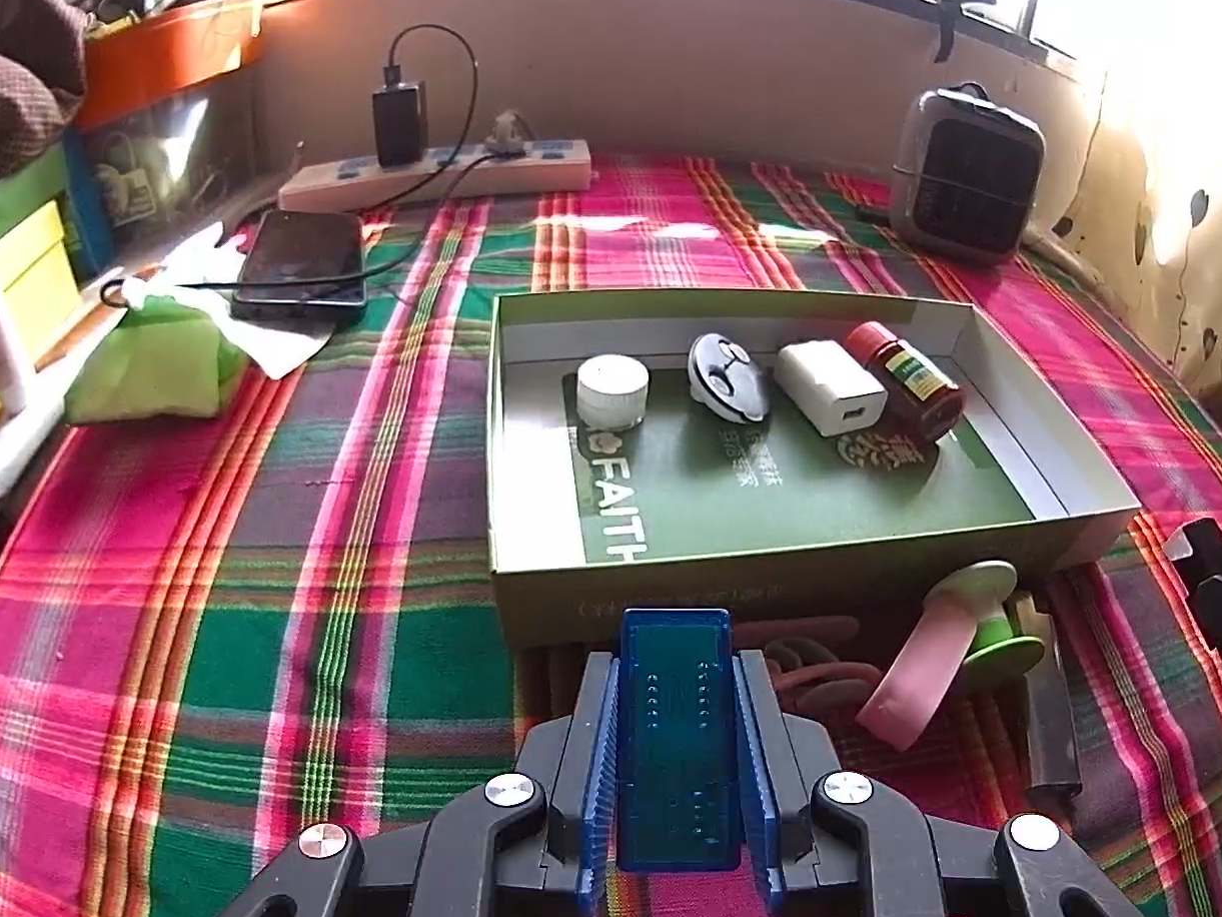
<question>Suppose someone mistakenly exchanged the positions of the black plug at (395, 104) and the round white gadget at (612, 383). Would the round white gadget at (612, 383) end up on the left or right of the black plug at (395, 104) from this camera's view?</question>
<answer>left</answer>
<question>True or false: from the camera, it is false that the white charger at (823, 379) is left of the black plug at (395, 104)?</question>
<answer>true</answer>
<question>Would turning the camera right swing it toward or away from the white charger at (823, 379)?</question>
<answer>toward</answer>
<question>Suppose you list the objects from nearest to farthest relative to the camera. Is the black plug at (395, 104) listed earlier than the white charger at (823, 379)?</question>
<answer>no</answer>
